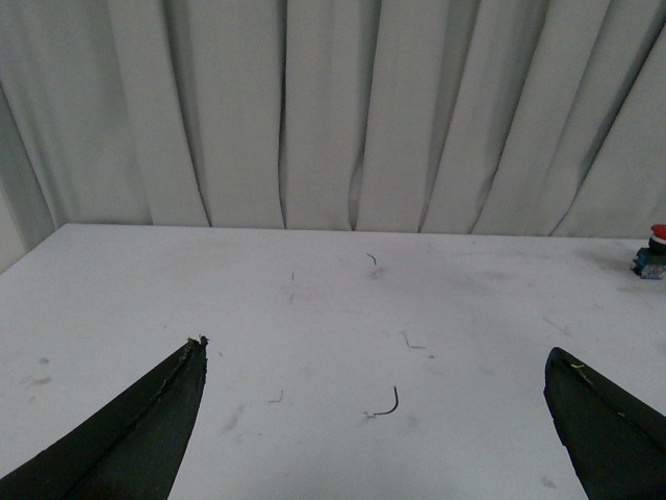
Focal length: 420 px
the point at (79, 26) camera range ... 20in
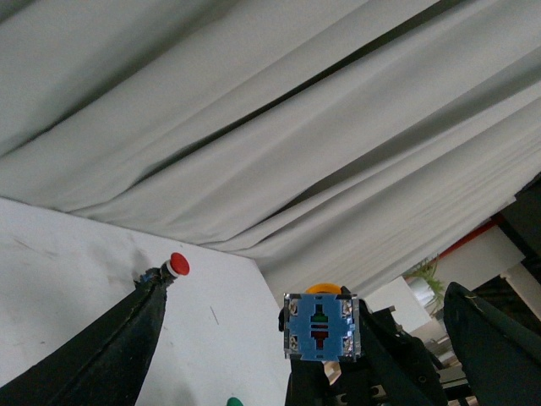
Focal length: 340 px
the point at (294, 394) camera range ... 8in
